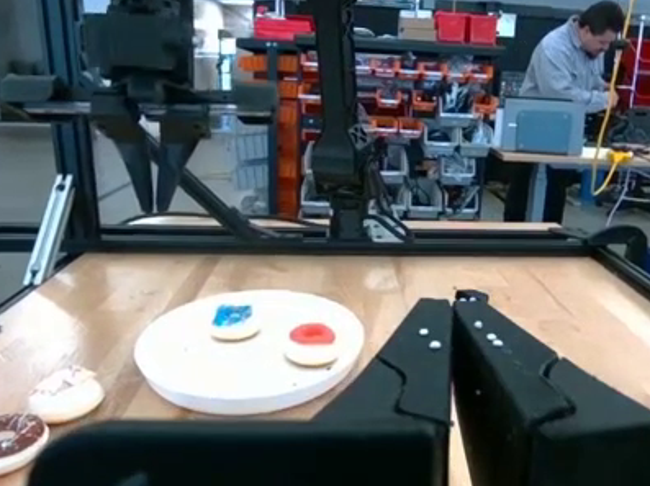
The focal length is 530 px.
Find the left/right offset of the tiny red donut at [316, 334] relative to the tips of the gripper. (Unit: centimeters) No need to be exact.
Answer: To line the gripper up with the tiny red donut at [316, 334], it needs to move 8 cm left.
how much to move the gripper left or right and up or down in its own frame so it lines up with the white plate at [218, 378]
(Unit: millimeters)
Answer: In gripper coordinates, pointing the fingers straight at the white plate at [218, 378] calls for a shift of 154 mm left and 211 mm down.
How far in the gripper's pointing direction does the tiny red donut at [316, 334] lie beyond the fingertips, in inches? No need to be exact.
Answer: The axial distance from the jaws to the tiny red donut at [316, 334] is 12 in.
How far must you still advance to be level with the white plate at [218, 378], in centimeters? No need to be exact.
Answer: The axial distance from the jaws to the white plate at [218, 378] is 25 cm.
